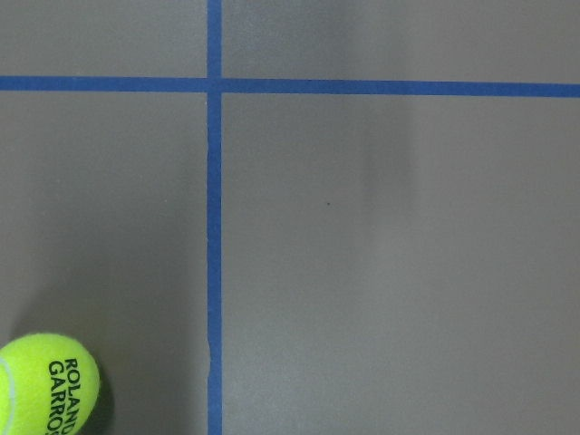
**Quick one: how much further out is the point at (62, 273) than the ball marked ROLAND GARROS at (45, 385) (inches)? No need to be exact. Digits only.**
2

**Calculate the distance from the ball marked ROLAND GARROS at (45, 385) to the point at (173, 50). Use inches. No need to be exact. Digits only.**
9

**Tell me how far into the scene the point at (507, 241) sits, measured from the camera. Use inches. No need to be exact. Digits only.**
12

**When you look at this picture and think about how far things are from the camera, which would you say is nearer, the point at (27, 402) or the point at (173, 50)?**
point at (27, 402)

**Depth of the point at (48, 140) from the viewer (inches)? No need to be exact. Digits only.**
11

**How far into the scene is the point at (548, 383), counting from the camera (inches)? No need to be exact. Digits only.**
13

